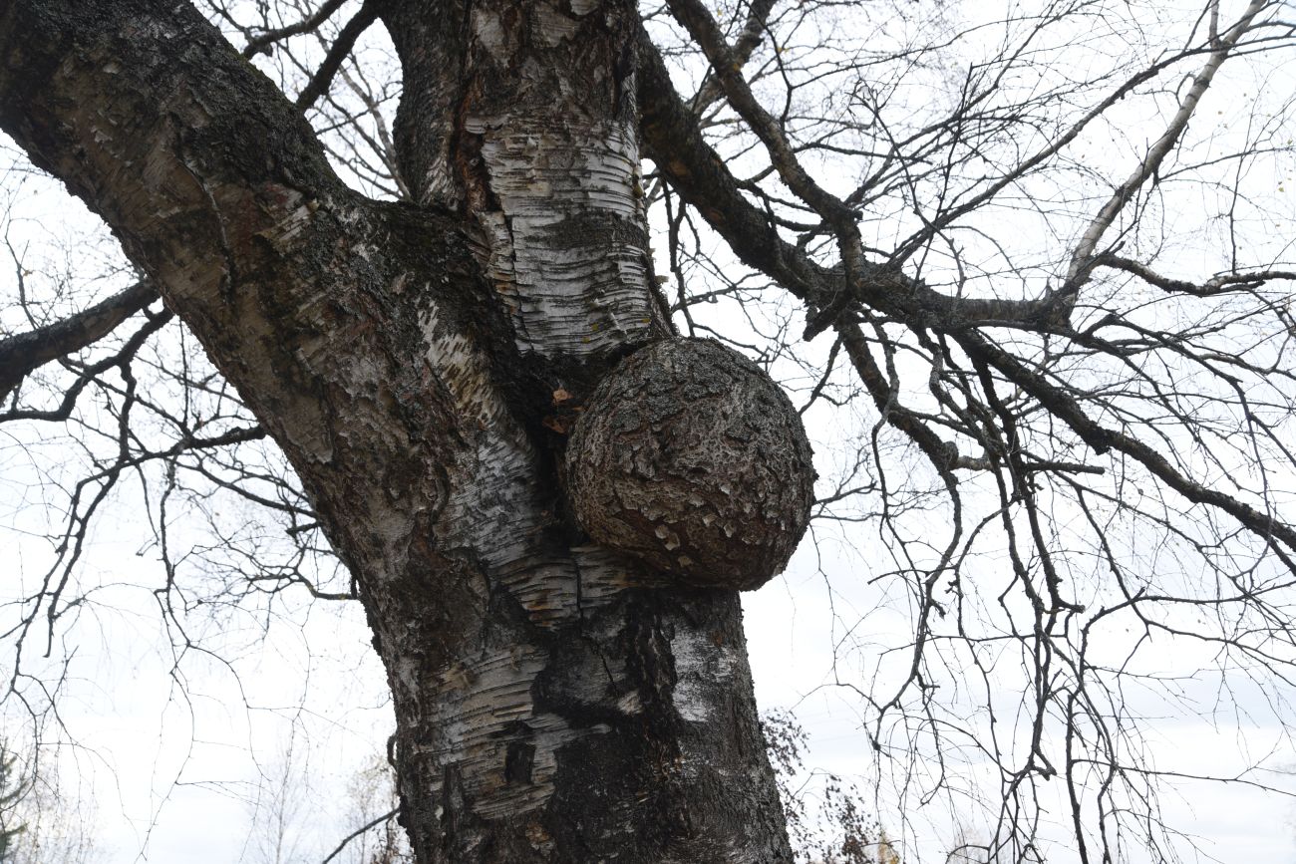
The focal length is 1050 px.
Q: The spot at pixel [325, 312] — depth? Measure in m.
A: 1.25
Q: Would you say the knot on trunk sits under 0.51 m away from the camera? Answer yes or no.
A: no
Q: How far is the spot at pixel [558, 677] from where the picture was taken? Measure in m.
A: 1.23
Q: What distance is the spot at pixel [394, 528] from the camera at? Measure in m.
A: 1.26
